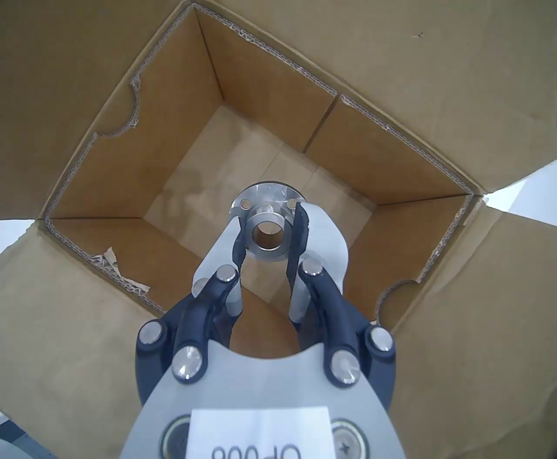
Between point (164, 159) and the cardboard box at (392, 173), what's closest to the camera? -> The closer one is the cardboard box at (392, 173).
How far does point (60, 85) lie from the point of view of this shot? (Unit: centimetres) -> Around 12.8 cm.
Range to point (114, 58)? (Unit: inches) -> Its depth is about 5.8 in.
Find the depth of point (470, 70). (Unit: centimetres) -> Close to 11.5 cm.
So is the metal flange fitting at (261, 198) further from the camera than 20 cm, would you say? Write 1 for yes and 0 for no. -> 0
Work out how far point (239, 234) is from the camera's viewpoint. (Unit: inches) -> Roughly 4.4 in from the viewpoint.
